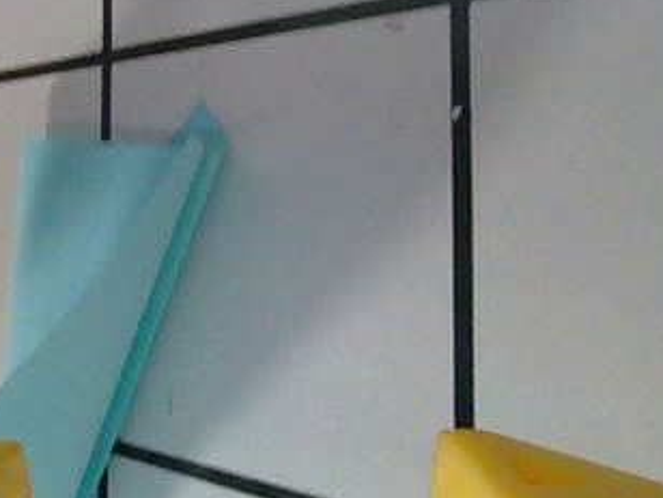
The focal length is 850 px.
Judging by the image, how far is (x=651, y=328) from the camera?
0.14 meters

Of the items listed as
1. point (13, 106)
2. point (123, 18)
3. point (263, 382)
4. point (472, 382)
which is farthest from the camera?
point (13, 106)

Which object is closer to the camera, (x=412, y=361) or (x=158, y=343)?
(x=412, y=361)

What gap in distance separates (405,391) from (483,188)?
0.04m

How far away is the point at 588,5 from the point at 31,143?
6.17 inches

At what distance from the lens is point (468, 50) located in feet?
0.52

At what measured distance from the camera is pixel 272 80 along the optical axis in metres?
0.18

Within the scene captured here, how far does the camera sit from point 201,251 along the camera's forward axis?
19.7 centimetres

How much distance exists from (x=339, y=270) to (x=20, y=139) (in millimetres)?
116

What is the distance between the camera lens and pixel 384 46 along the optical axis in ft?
0.55

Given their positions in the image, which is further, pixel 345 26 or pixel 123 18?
pixel 123 18

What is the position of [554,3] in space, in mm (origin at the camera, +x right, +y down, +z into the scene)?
(38, -42, 148)

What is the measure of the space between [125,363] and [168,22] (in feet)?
0.28

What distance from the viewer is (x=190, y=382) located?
7.89 inches

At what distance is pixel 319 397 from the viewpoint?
179 millimetres

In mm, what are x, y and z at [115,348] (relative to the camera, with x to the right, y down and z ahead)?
(-53, 25, 208)

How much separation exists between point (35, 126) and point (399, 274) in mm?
123

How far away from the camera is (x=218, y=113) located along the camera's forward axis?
0.19 m

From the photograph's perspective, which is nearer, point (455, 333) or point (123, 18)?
point (455, 333)

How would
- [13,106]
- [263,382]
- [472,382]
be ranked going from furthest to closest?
1. [13,106]
2. [263,382]
3. [472,382]

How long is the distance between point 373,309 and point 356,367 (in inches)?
0.49

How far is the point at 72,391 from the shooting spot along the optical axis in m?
0.21

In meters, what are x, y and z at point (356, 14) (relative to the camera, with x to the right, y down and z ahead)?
(0.005, -0.047, 0.170)
